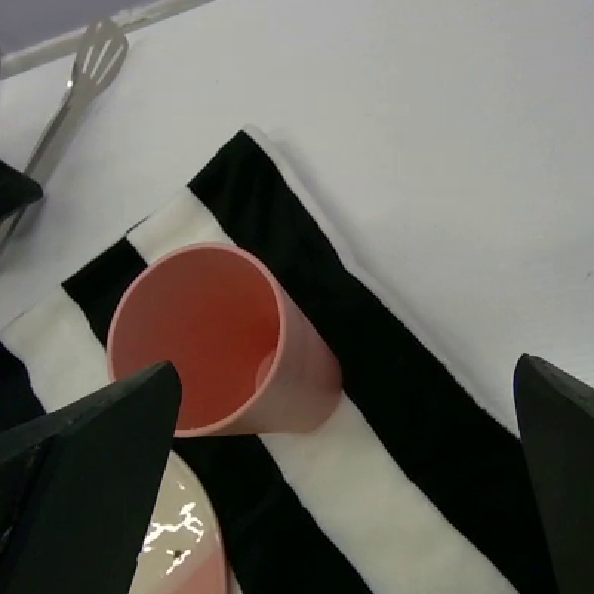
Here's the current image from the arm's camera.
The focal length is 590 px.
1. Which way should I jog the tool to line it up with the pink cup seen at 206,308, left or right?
left
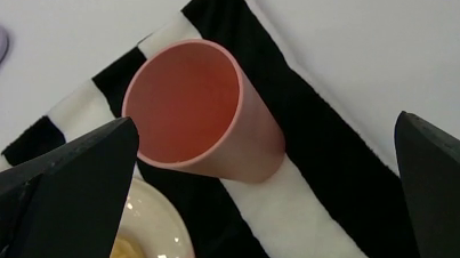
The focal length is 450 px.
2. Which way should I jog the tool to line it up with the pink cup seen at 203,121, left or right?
left
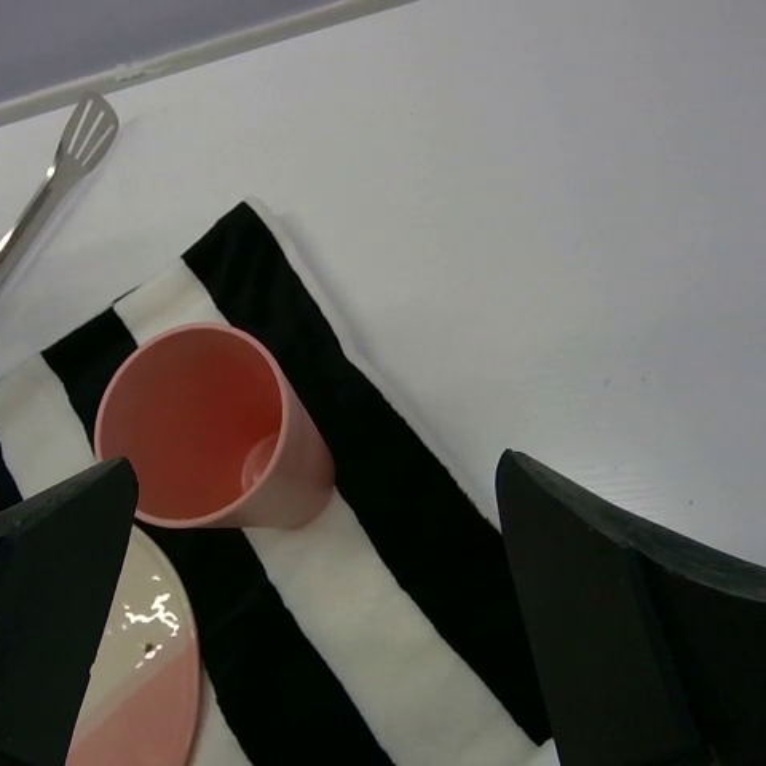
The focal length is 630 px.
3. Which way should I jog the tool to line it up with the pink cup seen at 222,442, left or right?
left
